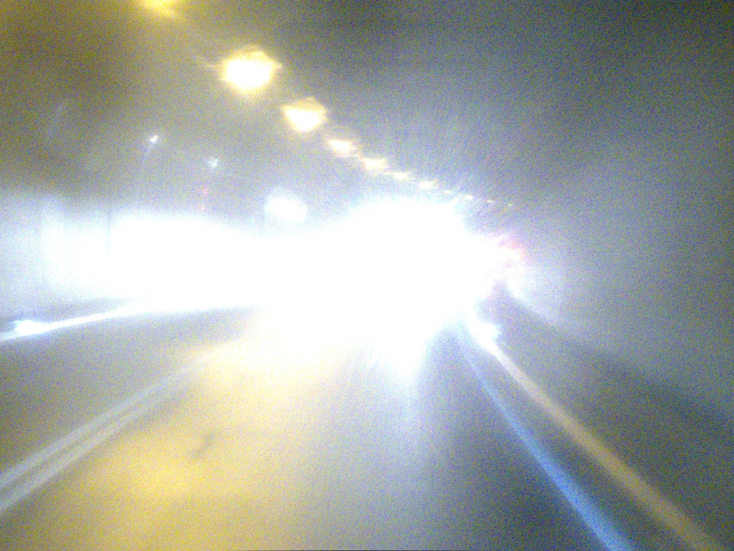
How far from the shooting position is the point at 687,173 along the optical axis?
15.5 metres

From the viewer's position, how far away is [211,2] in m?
22.9

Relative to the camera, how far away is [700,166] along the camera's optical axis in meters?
14.9

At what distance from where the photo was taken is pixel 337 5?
2316 centimetres

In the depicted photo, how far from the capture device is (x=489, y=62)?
29.9m

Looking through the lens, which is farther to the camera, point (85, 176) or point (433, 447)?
point (85, 176)

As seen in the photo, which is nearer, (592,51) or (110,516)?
(110,516)

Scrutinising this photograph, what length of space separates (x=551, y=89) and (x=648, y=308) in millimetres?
9517

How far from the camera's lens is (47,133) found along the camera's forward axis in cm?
3189

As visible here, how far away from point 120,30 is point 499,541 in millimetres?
18087

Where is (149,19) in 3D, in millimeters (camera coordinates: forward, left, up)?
(24368, 3372, 3942)

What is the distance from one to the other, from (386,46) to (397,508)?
1929cm

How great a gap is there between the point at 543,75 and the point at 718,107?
1335cm

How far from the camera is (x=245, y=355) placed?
2197cm

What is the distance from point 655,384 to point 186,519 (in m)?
7.64

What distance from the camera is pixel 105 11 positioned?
2263cm

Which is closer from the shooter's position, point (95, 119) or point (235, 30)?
point (235, 30)

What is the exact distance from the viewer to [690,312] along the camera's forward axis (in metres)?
15.0

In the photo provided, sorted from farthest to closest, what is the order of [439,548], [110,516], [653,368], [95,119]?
[95,119]
[653,368]
[110,516]
[439,548]

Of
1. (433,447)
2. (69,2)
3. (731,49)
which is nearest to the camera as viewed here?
(433,447)

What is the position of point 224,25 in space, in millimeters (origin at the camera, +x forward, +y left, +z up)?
(24303, 2203, 3836)

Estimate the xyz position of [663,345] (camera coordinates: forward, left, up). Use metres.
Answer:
(15.96, -3.01, -0.71)

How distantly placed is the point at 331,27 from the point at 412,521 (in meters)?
17.6
